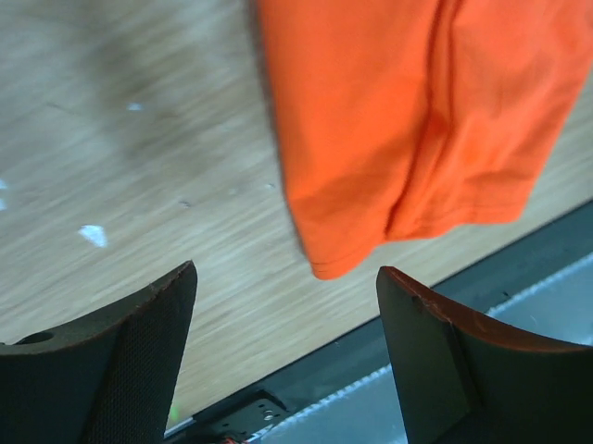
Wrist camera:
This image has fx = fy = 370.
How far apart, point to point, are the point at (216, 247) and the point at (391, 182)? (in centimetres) about 10.8 cm
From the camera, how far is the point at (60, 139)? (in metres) about 0.145 m
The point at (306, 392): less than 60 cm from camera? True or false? true
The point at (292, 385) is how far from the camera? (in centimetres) about 36.5 cm
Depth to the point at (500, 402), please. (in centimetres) about 6.3 cm
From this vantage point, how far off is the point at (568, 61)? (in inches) about 8.0 in
